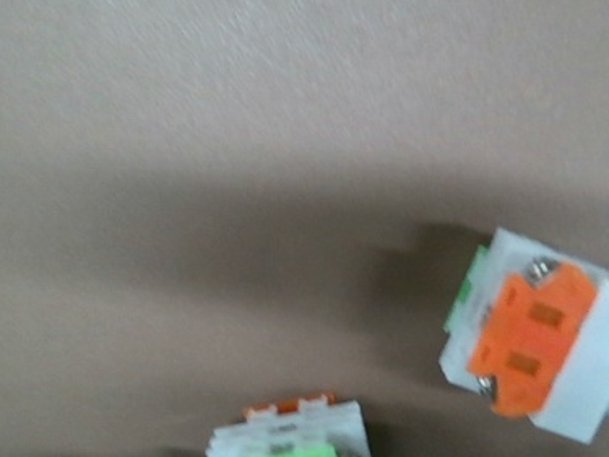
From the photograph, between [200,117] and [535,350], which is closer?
[535,350]

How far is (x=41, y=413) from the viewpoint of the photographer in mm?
173

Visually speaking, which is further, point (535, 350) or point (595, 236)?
point (595, 236)

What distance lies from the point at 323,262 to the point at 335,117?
3.6cm

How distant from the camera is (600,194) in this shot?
155 mm

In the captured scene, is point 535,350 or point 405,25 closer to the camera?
point 535,350

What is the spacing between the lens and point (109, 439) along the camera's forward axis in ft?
0.572

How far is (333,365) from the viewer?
16.7cm

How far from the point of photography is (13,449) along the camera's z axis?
6.92 inches

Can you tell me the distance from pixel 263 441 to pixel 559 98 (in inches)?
4.48

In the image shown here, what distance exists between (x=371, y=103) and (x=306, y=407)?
0.081m

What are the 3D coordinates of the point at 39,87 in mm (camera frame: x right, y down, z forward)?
(-62, -33, 155)

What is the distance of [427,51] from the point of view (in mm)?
150

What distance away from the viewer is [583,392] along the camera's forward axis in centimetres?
12.5

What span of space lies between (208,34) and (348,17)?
0.033 m

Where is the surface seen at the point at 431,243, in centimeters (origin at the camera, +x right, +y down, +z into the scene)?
(3.3, 0.4, 16.0)

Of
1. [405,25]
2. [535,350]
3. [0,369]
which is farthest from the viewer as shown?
[0,369]

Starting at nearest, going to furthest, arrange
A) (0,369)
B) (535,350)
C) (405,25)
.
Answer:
(535,350) < (405,25) < (0,369)

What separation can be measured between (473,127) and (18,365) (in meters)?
0.132

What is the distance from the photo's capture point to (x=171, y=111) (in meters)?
0.155

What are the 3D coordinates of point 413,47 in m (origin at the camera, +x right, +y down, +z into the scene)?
(0.026, -0.043, 0.150)

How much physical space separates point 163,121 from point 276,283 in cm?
4.8

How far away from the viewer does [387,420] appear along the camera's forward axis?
0.559 feet
